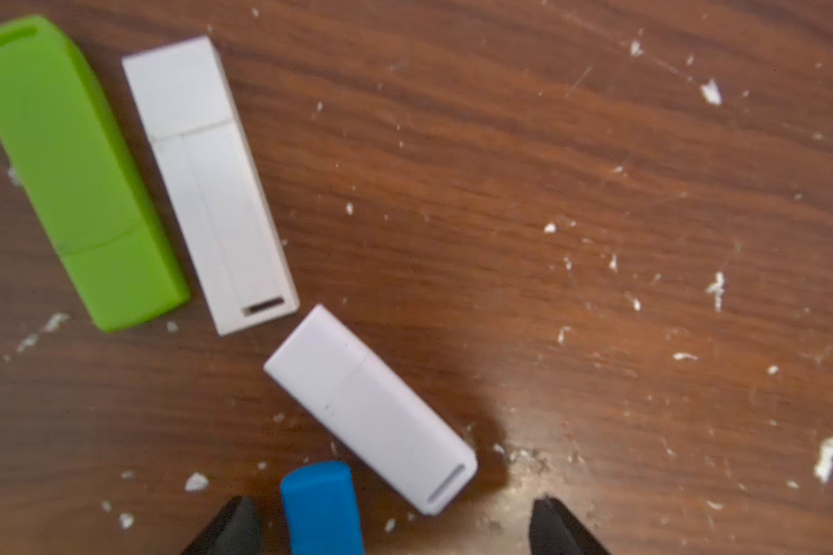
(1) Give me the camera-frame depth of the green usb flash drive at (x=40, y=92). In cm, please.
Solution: around 7.0 cm
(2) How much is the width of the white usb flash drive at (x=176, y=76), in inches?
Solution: around 0.7 in
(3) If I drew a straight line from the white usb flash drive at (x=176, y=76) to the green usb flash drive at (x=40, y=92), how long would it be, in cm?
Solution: around 2.3 cm
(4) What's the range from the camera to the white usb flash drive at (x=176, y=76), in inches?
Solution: around 2.9 in
